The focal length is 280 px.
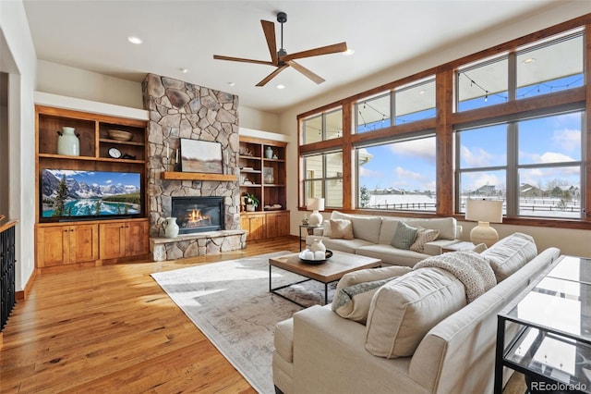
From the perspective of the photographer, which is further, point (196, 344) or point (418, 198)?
point (418, 198)

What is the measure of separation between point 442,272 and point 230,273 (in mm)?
3484

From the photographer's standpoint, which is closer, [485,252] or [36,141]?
[485,252]

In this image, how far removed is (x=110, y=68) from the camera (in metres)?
5.11

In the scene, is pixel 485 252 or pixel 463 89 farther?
pixel 463 89

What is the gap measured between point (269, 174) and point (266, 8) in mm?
4772

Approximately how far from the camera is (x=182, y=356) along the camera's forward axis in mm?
2129

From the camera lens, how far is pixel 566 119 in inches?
142

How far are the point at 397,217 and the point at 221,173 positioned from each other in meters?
3.85

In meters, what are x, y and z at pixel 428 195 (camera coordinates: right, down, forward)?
(2.42, -0.03, 4.99)

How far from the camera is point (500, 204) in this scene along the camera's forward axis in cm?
332

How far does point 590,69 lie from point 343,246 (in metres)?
3.77

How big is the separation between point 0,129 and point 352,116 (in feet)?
20.1

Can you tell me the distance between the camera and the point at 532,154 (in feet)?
12.6

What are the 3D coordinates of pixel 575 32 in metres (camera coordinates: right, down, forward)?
(3.57, -2.09, 3.51)

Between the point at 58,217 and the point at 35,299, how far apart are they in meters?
1.88

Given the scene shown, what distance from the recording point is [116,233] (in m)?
5.02

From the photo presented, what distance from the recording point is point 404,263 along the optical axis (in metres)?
3.66

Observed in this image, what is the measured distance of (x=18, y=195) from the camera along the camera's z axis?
126 inches

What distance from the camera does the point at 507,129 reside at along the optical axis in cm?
405

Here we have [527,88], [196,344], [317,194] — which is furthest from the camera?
[317,194]

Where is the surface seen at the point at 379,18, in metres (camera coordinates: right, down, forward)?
(1.11, -2.36, 3.65)

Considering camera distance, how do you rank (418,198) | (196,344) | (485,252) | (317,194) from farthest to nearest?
(317,194) > (418,198) > (196,344) > (485,252)
